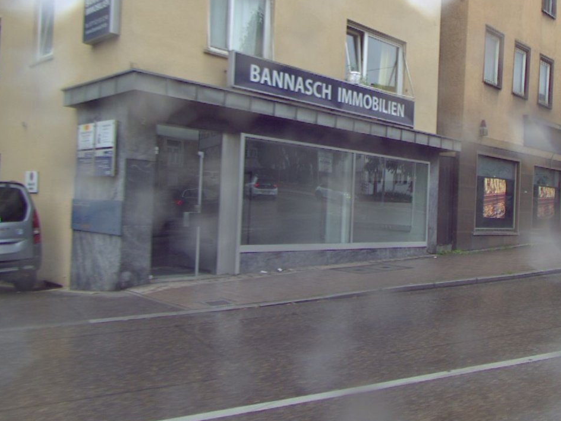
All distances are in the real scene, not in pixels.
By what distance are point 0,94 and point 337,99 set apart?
24.1 feet

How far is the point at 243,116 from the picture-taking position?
34.5 ft

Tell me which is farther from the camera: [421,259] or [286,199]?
[286,199]

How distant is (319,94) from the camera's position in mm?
11352

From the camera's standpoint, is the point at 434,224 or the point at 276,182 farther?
the point at 434,224

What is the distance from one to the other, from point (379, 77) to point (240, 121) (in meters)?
4.85

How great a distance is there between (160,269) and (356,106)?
5075mm

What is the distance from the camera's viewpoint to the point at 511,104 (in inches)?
683

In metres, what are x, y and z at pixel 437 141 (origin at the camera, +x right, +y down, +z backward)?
(3.76, -1.59, -13.73)

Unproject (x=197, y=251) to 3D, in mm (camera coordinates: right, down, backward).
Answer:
(-1472, 698, -10732)

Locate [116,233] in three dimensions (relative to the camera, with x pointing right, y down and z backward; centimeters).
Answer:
(-246, 33, -909)

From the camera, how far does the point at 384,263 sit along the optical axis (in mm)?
11279

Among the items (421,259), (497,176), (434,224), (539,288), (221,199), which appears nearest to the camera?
(539,288)

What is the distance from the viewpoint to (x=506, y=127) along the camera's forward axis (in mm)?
17149

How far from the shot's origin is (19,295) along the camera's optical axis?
32.9 ft

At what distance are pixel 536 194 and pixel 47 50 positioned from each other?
50.3 feet

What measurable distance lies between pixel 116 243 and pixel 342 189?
17.4 feet

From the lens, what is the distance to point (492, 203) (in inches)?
677

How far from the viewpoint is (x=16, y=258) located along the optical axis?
33.7 feet

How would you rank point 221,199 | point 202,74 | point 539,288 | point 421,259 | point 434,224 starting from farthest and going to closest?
1. point 434,224
2. point 421,259
3. point 221,199
4. point 202,74
5. point 539,288

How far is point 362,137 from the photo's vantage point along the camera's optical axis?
12.7 metres

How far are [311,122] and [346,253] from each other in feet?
9.28

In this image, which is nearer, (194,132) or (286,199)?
(194,132)
